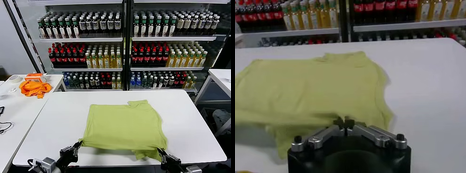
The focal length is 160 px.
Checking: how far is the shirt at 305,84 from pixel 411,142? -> approximately 32.2 centimeters
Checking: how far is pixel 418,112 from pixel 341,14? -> approximately 86.6 centimeters
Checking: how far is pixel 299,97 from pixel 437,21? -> approximately 106.7 centimeters
